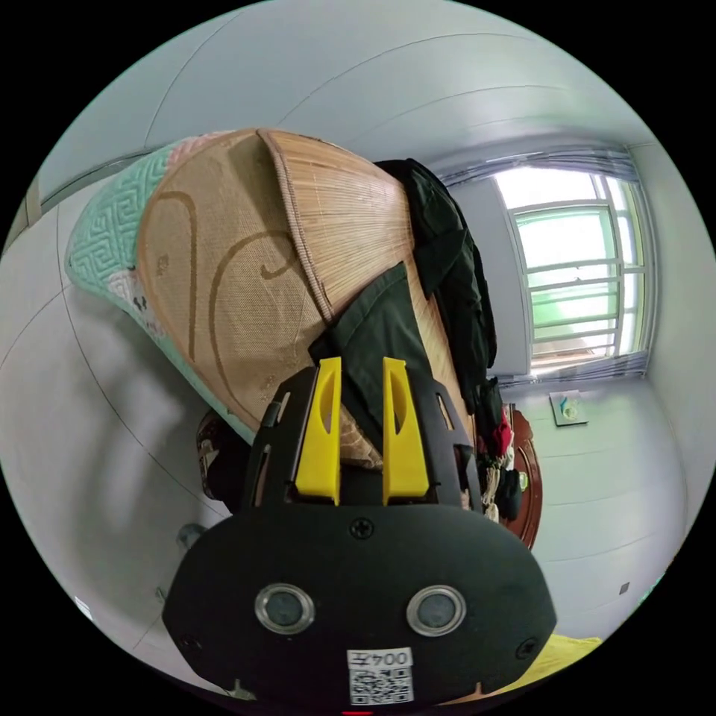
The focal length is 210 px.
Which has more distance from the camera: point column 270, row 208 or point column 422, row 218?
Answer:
Point column 422, row 218.
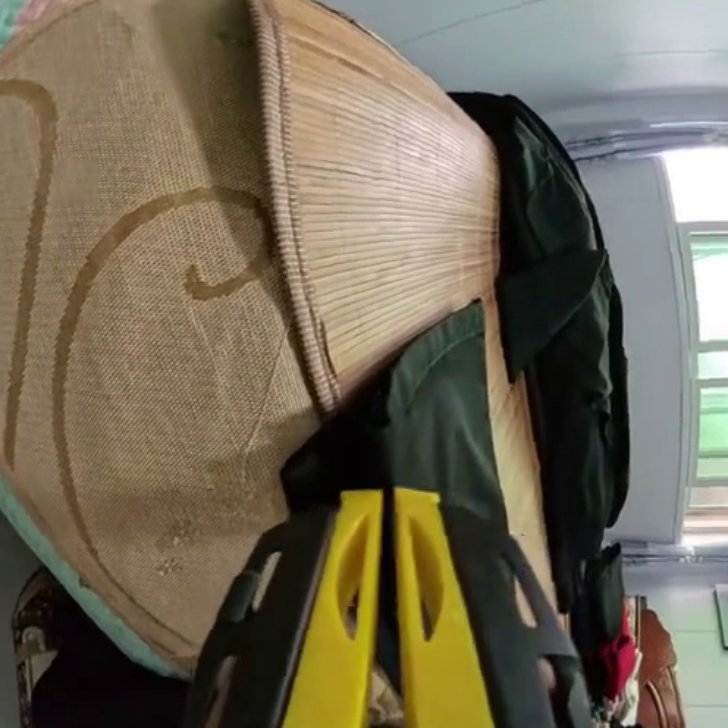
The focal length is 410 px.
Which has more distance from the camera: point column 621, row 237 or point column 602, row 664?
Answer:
Point column 621, row 237.
